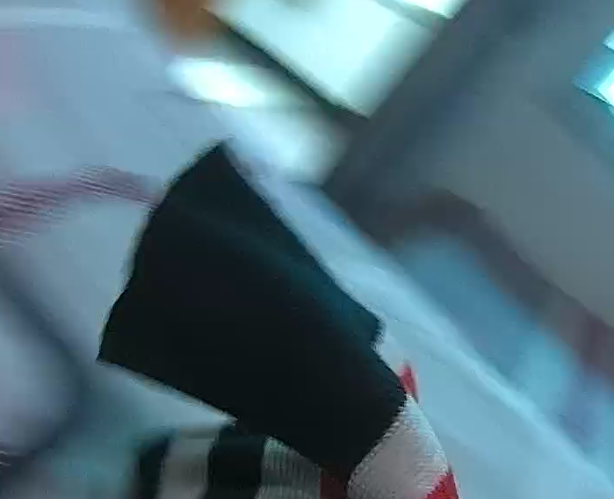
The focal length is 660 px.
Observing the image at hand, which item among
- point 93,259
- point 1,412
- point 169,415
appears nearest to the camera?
point 1,412

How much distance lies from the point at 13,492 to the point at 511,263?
171.1 centimetres

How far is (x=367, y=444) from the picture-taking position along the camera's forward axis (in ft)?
0.36

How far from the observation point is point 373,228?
181.9 centimetres

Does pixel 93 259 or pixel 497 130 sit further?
pixel 497 130

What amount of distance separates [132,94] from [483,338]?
997mm

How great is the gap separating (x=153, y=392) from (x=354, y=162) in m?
1.62

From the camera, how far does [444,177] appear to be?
1880 mm

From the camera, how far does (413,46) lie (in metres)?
1.79

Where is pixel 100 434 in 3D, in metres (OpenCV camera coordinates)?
(-0.084, 0.069, 0.245)

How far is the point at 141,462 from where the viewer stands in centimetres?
24.4

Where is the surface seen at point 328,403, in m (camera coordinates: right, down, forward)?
(0.004, 0.026, 0.110)

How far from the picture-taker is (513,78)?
175.7 cm

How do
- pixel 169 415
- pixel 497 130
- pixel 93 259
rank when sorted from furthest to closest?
pixel 497 130
pixel 93 259
pixel 169 415

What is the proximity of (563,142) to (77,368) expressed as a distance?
5.627ft

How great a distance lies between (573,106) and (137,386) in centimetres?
171.2

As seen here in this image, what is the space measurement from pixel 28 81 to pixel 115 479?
0.931ft

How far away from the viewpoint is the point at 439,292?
1.33 metres

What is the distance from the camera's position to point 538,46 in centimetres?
170.1

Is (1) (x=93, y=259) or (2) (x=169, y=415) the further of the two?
(1) (x=93, y=259)

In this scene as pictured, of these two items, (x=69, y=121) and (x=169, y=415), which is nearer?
(x=169, y=415)

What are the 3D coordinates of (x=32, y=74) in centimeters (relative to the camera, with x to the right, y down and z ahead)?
(-18.9, -12.3, 40.8)

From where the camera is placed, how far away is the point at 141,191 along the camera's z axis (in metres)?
0.39
